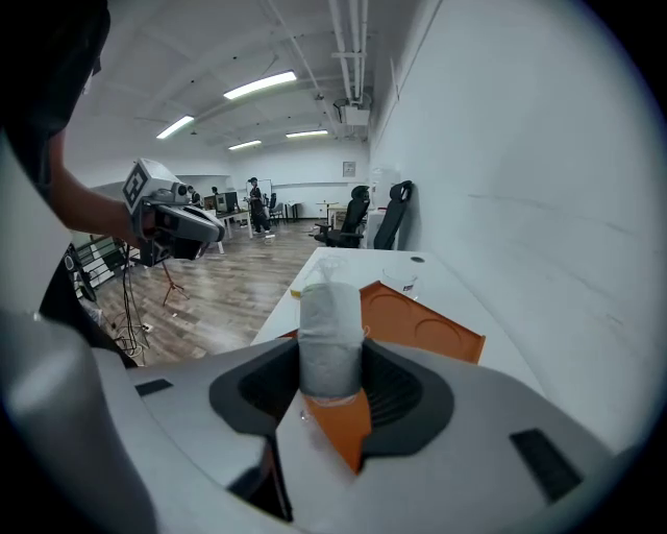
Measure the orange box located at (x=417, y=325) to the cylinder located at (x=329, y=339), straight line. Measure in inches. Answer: 9.1 inches.
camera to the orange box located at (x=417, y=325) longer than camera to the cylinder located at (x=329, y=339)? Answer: Yes.
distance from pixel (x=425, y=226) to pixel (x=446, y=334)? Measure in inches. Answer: 31.5 inches.
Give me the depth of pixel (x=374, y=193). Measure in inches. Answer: 60.2 inches.
